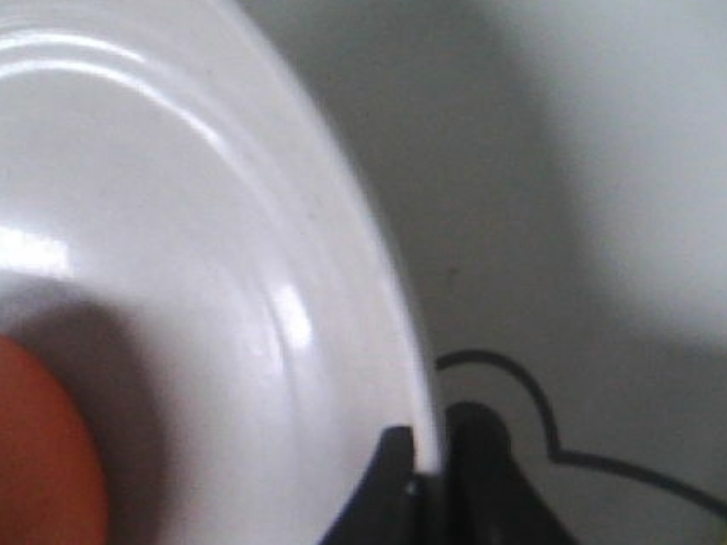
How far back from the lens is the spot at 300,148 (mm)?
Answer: Approx. 132 mm
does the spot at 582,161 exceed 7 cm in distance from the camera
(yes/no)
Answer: Yes
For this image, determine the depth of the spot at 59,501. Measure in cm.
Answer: Approx. 14.6 cm
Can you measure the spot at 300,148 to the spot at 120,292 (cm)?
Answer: Approx. 5.1 cm
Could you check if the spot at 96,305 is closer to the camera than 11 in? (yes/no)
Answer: Yes
